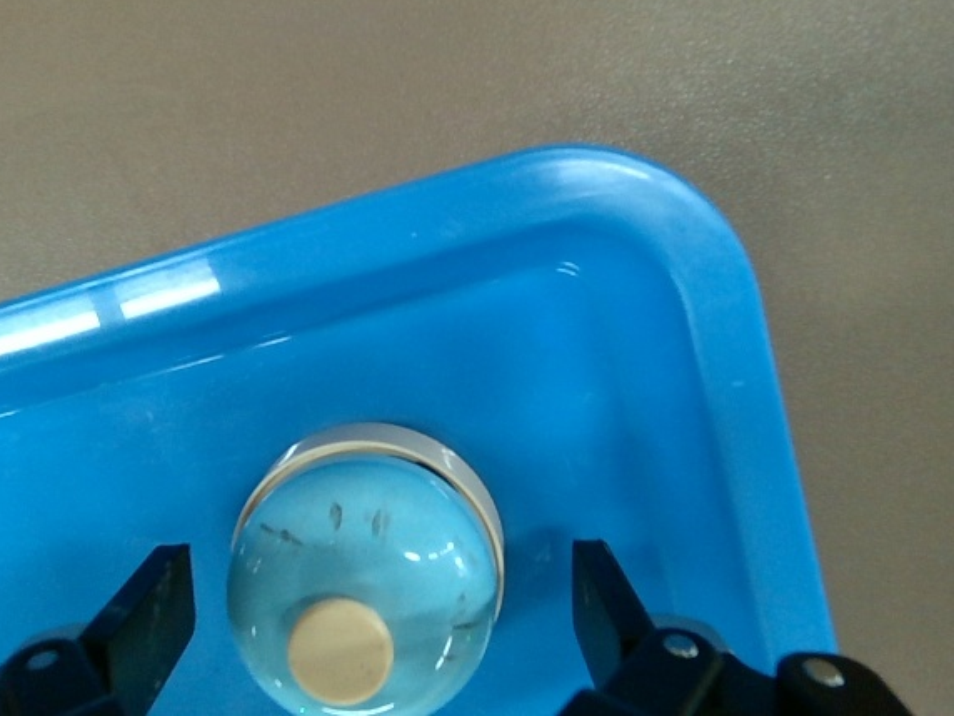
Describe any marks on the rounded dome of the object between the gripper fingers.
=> The dome has a few dark smudges and scuff marks on its shiny surface.
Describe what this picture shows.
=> A shiny light blue dome with a cream-coloured knob and a pale rim sits on a blue tray between two black gripper fingers, with a brownish-grey surface around the tray.
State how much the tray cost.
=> The photo can't show what the tray cost, so I can't tell.
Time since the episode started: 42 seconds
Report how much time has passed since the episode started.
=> 42 seconds have passed since the episode started.
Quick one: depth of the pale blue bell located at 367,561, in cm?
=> 12.3 centimeters
